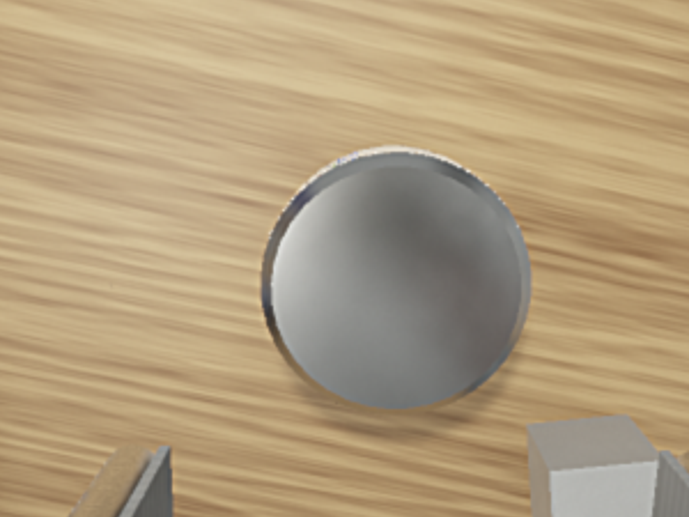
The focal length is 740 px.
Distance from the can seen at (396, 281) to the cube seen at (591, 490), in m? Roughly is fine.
0.09 m
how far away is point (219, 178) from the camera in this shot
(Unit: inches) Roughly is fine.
10 in
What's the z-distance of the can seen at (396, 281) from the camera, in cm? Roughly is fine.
23 cm
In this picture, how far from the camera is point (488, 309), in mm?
228 mm
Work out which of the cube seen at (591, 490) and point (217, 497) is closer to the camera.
the cube seen at (591, 490)
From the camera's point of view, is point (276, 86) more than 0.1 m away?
yes
